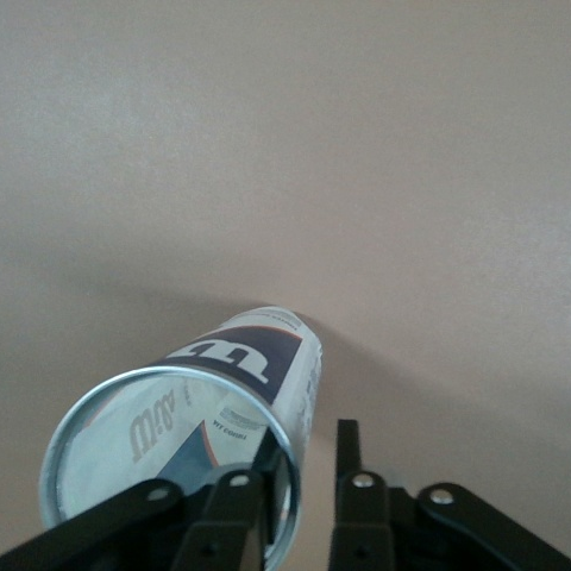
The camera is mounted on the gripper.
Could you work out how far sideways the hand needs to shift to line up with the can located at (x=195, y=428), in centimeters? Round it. My estimate is 6 cm to the left.
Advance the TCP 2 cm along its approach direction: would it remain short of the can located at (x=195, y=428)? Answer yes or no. yes
